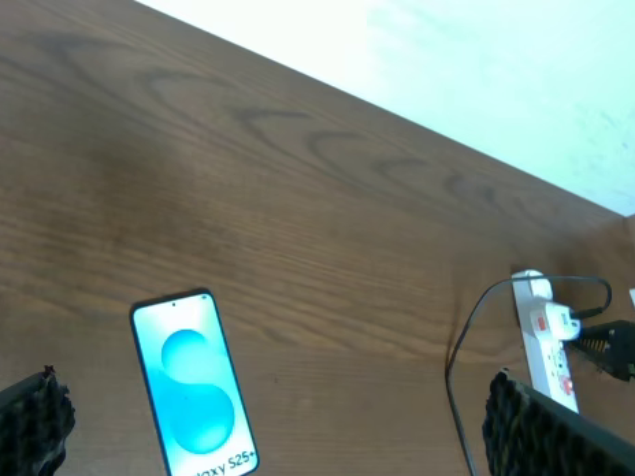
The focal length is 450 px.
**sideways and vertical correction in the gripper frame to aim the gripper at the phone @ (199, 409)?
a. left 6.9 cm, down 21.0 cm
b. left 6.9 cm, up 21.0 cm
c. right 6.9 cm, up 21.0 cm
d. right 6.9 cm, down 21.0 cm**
a. left 6.9 cm, down 21.0 cm

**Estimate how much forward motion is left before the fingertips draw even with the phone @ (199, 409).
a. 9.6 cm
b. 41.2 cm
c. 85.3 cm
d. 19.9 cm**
d. 19.9 cm

